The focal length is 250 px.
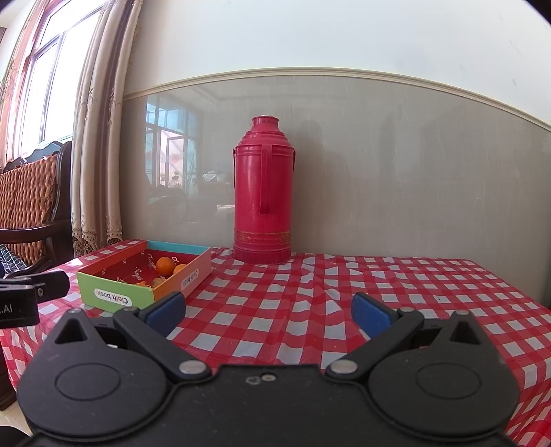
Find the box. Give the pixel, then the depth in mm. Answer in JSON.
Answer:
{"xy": [117, 292], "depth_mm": 321}

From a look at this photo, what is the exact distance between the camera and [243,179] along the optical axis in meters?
0.60

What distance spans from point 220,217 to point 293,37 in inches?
25.53

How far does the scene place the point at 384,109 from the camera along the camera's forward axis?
64.3 cm

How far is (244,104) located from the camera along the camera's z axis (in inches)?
28.27

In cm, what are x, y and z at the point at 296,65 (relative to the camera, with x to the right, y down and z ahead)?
(8.5, -52.4, 67.8)

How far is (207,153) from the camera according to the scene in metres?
0.77

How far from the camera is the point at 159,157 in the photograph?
2.623ft

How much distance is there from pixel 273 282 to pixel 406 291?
0.899 ft

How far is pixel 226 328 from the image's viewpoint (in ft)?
1.11

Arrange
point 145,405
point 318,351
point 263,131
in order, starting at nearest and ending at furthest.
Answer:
point 145,405 < point 318,351 < point 263,131

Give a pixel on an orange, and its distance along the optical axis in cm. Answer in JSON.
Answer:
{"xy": [165, 264], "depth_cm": 49.7}

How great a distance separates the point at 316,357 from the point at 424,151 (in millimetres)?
673

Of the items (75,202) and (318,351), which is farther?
(75,202)

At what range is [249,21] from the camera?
67.2 cm

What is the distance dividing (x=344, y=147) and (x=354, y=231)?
0.25 metres

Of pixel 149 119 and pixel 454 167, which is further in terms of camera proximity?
pixel 149 119

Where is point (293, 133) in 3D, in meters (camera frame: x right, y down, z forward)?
(0.071, -0.291, 0.708)

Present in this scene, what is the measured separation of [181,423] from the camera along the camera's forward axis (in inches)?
1.48
